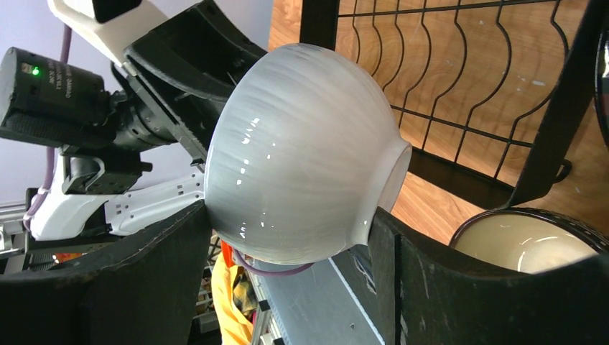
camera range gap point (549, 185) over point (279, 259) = 64 millimetres
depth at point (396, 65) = 330 millimetres
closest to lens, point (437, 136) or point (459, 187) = point (459, 187)
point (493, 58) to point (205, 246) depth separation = 115 millimetres
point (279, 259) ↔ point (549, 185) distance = 184 millimetres
